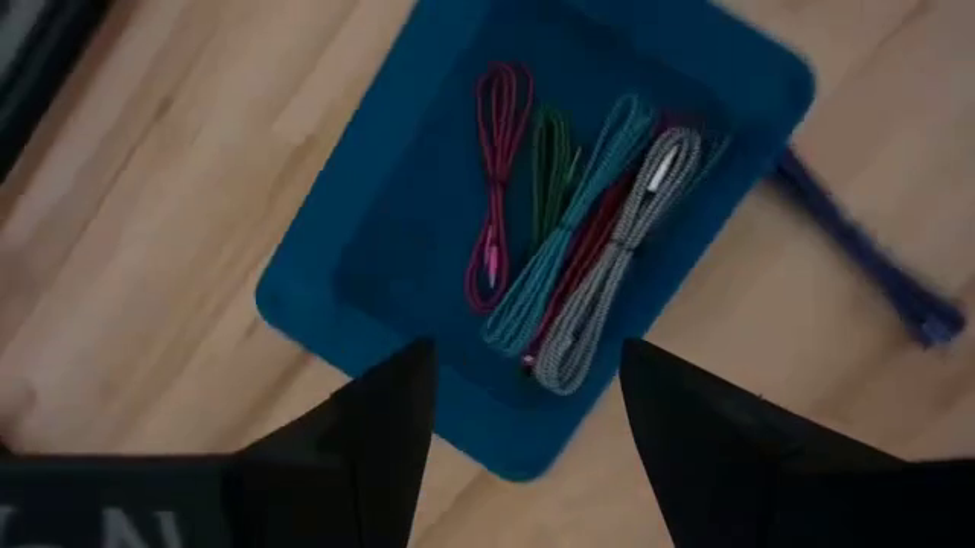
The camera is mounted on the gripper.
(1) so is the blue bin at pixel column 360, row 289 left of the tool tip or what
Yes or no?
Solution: Yes.
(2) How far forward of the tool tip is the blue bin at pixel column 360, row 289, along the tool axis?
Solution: 0.207 meters forward.
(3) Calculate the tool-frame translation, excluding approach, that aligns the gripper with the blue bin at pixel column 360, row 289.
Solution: 0.097 meters left / 0.063 meters down.
